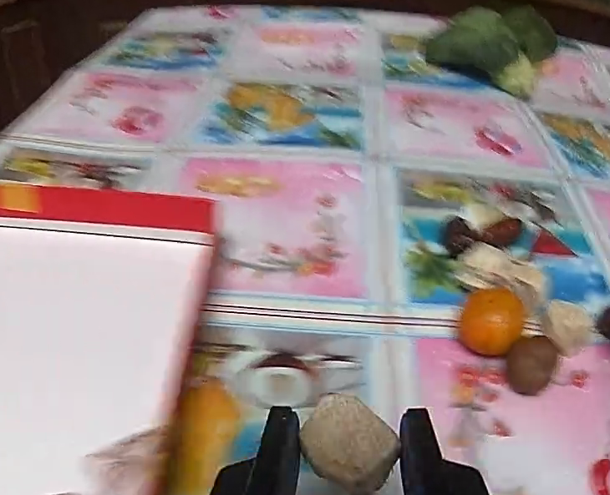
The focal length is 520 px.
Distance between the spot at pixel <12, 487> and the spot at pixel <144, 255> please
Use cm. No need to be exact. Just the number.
14
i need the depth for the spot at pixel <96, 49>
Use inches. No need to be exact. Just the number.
52
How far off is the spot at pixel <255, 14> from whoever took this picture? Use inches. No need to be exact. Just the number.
24
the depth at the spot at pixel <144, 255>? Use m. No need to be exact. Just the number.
0.26
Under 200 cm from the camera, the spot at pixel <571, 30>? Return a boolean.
True
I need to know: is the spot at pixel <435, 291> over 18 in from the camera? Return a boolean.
False
